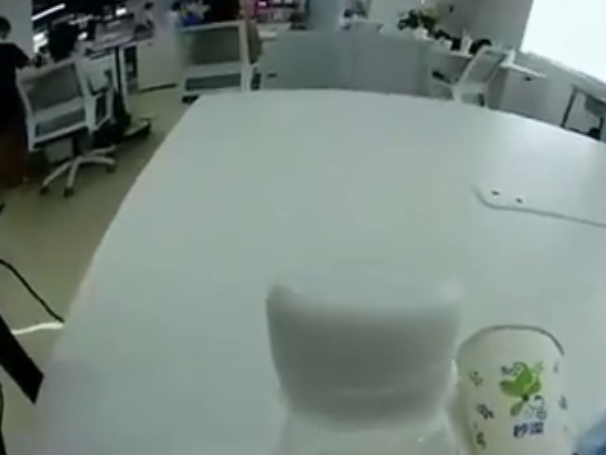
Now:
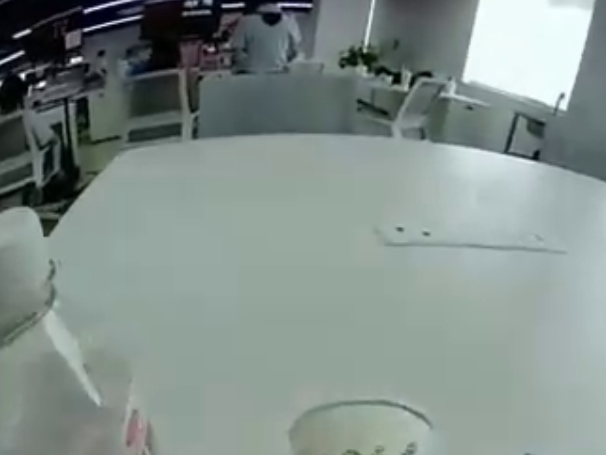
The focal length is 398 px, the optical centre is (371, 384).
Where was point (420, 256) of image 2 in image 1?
[517, 220]
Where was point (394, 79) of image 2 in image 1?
[453, 44]
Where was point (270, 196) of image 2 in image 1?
[371, 149]
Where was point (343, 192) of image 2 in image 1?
[438, 153]
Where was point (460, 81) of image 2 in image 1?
[518, 51]
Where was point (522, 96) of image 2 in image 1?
[580, 72]
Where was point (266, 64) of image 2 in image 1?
[324, 21]
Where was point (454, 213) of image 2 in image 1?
[538, 184]
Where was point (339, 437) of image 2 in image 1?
[509, 351]
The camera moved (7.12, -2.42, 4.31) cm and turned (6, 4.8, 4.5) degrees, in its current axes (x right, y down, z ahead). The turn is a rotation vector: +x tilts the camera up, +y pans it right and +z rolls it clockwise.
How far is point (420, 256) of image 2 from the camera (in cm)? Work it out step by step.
Same point in image 1: (517, 220)
Lens distortion: too large to triangulate
Depth by eye ≈ 42.2 cm
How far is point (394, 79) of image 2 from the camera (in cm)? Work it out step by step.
Same point in image 1: (453, 44)
Lens distortion: too large to triangulate
Depth by eye ≈ 258.7 cm
